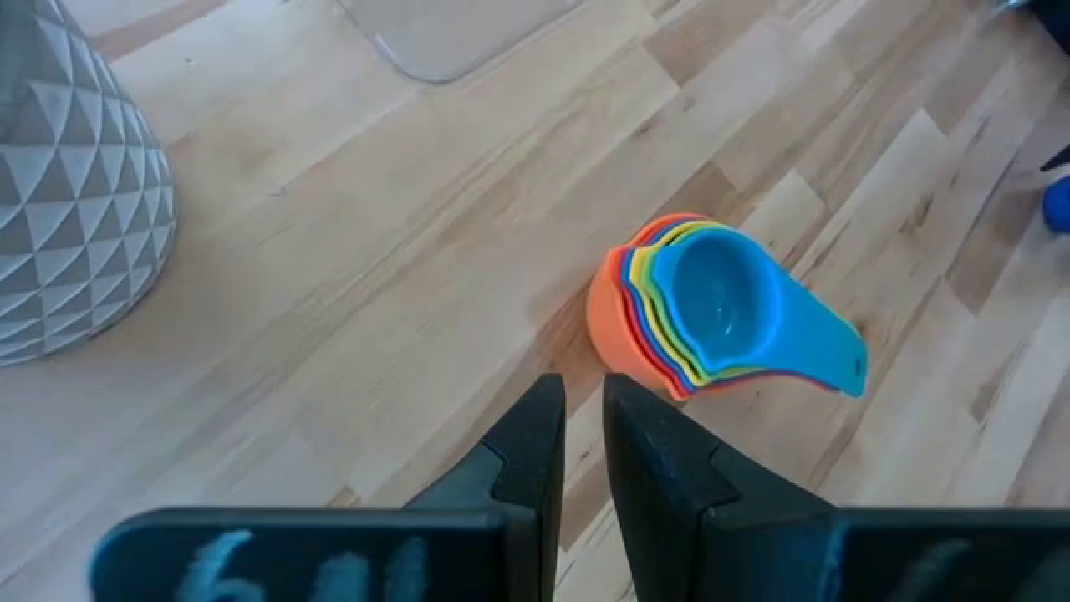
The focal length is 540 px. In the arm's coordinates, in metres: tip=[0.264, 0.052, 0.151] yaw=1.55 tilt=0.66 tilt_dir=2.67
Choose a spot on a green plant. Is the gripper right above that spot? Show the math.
Green plant: pixel (69, 184)
Spot straight below the gripper: (453, 423)
Offset right in the image ≈ -0.124 m
Offset up in the image ≈ 0.060 m
Image right, in the arm's axes = (cos(yaw), sin(yaw)) = (cos(1.55), sin(1.55)) = (0.021, 1.000)
Image up, in the arm's axes = (-sin(yaw), cos(yaw)) = (-1.000, 0.021)
Move = offset right * image right + offset up * image up = -0.124 * (0.021, 1.000) + 0.060 * (-1.000, 0.021) = (-0.063, -0.123) m
Goal = tip + move = (0.264, 0.052) + (-0.063, -0.123) = (0.201, -0.071) m
Length of the move = sqrt((-0.063)^2 + (-0.123)^2) = 0.138 m
Lined up (within 0.02 m)? 0.138 >= 0.02, so no
